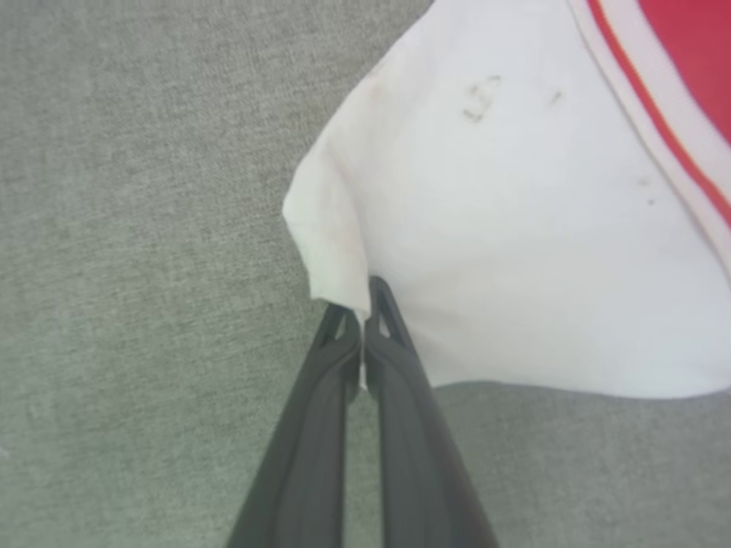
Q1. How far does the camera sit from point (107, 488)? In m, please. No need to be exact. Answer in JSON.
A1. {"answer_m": 0.11}

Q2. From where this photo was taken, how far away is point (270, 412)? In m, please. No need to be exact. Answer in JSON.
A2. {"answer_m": 0.10}

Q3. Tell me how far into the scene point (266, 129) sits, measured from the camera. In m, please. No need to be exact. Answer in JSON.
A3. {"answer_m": 0.10}

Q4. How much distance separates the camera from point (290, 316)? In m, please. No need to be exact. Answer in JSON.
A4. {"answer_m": 0.10}

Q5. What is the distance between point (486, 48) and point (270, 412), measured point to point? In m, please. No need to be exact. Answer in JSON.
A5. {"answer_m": 0.12}

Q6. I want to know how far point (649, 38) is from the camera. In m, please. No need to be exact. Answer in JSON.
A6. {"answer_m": 0.10}

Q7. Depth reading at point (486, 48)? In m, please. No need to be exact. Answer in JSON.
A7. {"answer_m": 0.11}

